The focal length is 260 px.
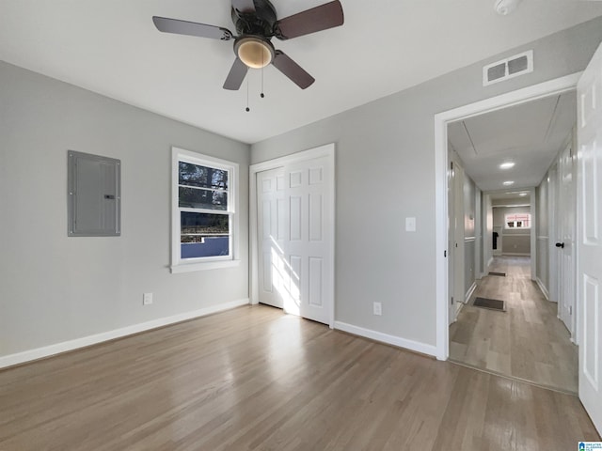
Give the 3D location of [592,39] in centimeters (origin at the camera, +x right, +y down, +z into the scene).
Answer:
(192, -123, 169)

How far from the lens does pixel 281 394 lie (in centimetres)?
179

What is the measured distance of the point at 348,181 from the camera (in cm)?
292

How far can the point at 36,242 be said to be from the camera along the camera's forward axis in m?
2.27

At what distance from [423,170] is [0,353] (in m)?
3.96

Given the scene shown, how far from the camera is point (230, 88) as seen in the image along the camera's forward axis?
2.01m

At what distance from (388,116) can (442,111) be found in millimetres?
503

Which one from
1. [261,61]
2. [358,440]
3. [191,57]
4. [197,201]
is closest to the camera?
[358,440]

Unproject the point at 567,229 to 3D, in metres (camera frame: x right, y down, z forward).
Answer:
(3.00, 0.05, 2.88)

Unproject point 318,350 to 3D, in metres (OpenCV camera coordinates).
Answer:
(0.17, 1.20, 2.45)

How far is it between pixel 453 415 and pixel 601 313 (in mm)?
1003

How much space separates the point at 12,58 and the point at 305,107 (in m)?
2.53

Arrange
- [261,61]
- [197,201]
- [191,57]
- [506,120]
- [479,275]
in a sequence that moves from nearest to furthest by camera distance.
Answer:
1. [261,61]
2. [191,57]
3. [506,120]
4. [197,201]
5. [479,275]

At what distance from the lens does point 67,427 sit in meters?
1.51

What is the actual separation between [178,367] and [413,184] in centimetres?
267

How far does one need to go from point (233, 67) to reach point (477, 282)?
6291 millimetres

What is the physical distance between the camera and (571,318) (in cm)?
274

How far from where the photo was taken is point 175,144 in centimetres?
323

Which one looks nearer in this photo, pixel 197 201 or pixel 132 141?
pixel 132 141

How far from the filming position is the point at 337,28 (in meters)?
1.76

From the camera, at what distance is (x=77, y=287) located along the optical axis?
8.14 ft

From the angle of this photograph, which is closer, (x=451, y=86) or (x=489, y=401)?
(x=489, y=401)

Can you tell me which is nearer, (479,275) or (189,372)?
(189,372)
